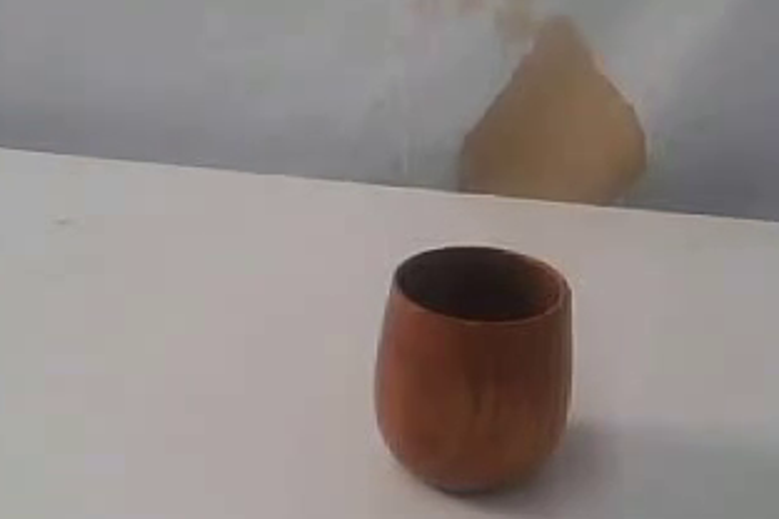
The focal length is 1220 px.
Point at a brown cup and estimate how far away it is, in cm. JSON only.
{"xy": [473, 350], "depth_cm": 42.1}
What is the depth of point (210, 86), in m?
0.751
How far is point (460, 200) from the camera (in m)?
0.739
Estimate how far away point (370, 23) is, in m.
0.721
